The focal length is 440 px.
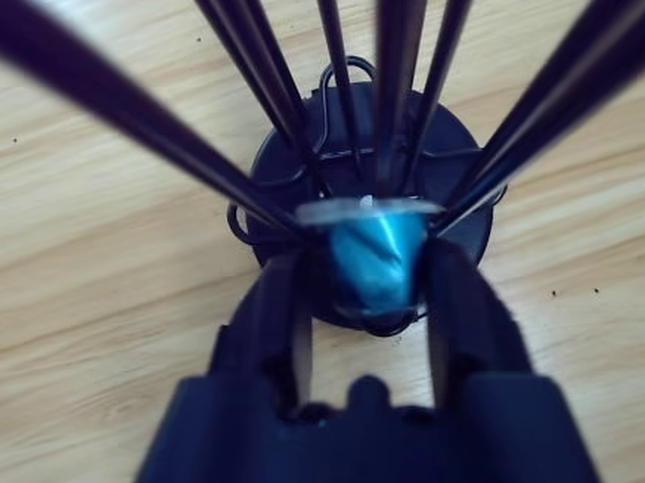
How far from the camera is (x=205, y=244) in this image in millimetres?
213

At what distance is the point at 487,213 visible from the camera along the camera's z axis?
19.0 centimetres

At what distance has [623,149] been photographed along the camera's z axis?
0.19m

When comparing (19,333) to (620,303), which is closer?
(620,303)

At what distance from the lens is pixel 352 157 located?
0.647ft

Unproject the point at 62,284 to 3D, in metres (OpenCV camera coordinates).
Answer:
(-0.122, 0.021, 0.219)

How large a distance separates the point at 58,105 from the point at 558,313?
25.7 cm

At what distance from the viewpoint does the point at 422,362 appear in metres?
0.19

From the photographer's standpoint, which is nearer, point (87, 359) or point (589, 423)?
point (589, 423)

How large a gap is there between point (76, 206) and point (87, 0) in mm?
101

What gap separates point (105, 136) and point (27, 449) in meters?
0.15

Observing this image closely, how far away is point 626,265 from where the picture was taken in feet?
0.61

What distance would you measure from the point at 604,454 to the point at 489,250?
10.5 cm

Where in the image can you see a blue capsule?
(369, 254)

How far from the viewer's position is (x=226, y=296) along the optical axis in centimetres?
20.9

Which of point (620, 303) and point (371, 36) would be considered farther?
point (371, 36)

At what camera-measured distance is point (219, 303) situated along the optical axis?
209 mm

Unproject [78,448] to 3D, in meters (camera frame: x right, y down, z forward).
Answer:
(-0.114, 0.097, 0.210)
